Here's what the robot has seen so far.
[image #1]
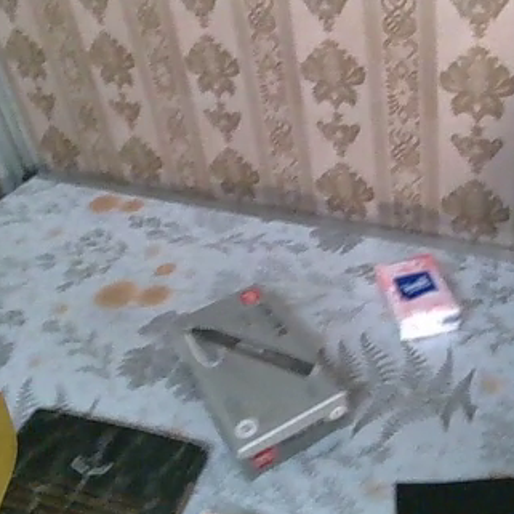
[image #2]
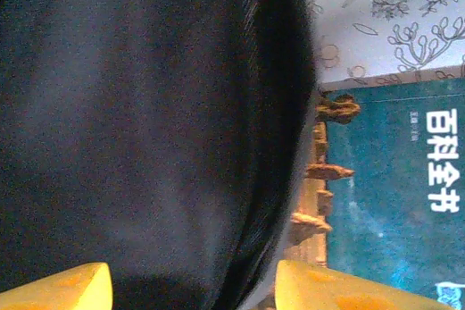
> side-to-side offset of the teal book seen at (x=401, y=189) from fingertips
Right 11.1 centimetres
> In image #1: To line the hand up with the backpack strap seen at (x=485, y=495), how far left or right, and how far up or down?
Right 11.1 centimetres and down 28.5 centimetres
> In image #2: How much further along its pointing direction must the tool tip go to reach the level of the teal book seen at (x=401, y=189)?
~8.4 centimetres
